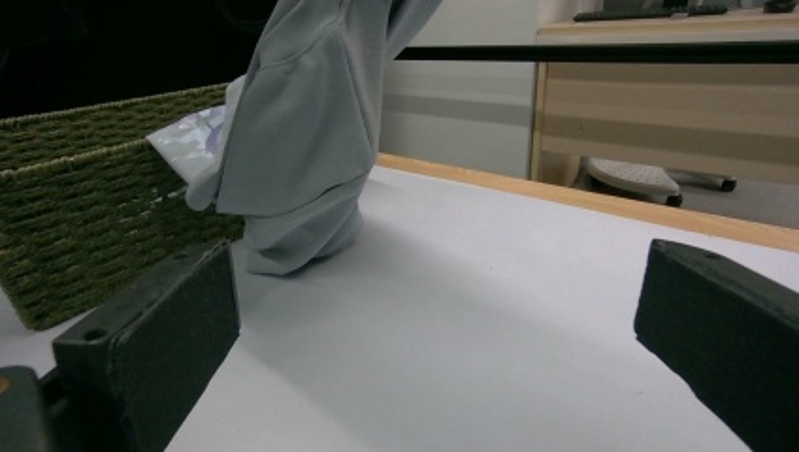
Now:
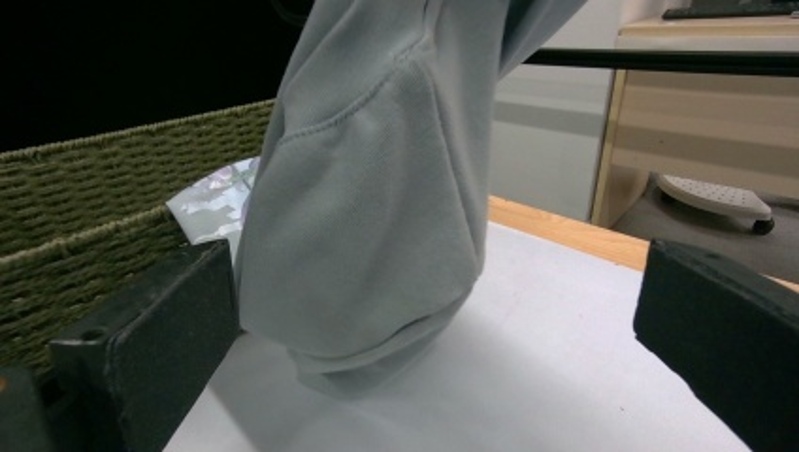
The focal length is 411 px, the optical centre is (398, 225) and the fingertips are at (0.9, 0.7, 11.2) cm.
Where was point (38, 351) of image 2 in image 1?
[49, 245]
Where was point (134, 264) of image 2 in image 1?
[122, 183]
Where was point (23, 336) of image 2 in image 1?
[38, 231]
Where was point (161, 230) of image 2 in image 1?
[141, 158]
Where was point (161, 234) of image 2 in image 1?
[141, 161]
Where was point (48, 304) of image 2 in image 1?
[56, 207]
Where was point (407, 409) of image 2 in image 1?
[335, 279]
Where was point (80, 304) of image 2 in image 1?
[80, 211]
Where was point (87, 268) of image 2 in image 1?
[86, 182]
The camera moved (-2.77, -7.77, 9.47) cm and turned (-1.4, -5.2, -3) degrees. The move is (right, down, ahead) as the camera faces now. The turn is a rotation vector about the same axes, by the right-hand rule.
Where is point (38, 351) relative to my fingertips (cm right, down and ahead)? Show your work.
Match in image 1: (49, 245)
Lens distortion: small
Without the rotation = (49, 245) rotated by (1.4, 5.2, 3) degrees = (109, 218)
Shift in y = 218 - 351 = -133 px
Pixels from centre = 218 - 225 = -7 px
Depth = (focal length * move down - pixels from centre * move ahead) / shift = (411 * (-7.77) - (-7) * 9.47) / (-133) = (-3193.47 - (-66.29)) / (-133) = -3127.18 / (-133) = 23.5 cm
Right of the camera ≈ -20.8 cm
Down from the camera ≈ 7.3 cm
From the fingertips = (right, down, depth) - fingertips = (-20.8, 7.3, 23.5) - (0.9, 0.7, 11.2) = (-21.7, 6.6, 12.3) cm
Between the fingers? no
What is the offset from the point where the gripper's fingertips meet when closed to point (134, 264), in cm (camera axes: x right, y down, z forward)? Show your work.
Match in image 1: (122, 183)
Lens distortion: small
Without the rotation = (122, 183) rotated by (1.4, 5.2, 3) degrees = (175, 163)
Shift in y = 163 - 264 = -101 px
Pixels from centre = 163 - 225 = -62 px
Depth = (focal length * move down - pixels from centre * move ahead) / shift = (411 * (-7.77) - (-62) * 9.47) / (-101) = (-3193.47 - (-587.14)) / (-101) = -2606.33 / (-101) = 25.8 cm
Right of the camera ≈ -16.8 cm
Down from the camera ≈ 2.5 cm
From the fingertips = (right, down, depth) - fingertips = (-16.8, 2.5, 25.8) - (0.9, 0.7, 11.2) = (-17.7, 1.8, 14.6) cm
Between the fingers? no
